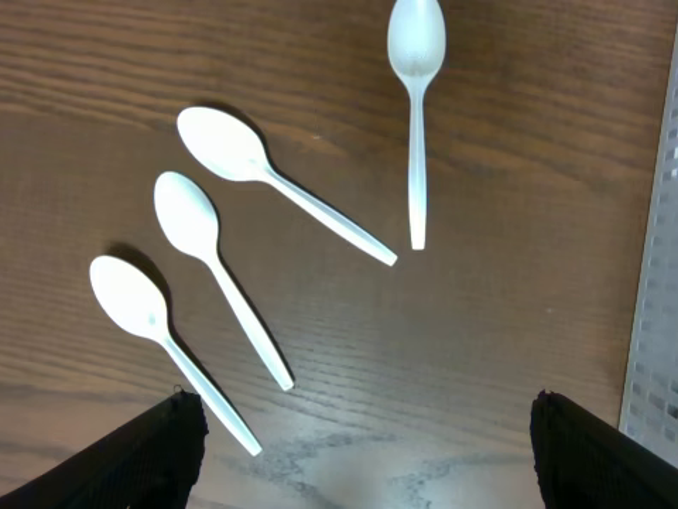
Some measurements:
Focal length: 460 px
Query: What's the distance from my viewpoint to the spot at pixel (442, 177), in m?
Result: 0.303 m from the camera.
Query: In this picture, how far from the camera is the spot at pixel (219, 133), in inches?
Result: That's 12.0 in.
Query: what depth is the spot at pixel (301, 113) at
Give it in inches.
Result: Roughly 12.2 in from the viewpoint.
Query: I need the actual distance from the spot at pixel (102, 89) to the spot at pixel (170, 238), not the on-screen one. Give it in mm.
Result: Somewhere around 114 mm.
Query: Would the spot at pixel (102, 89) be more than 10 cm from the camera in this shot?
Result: Yes.
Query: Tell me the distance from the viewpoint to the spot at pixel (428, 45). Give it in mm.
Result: Its depth is about 290 mm.
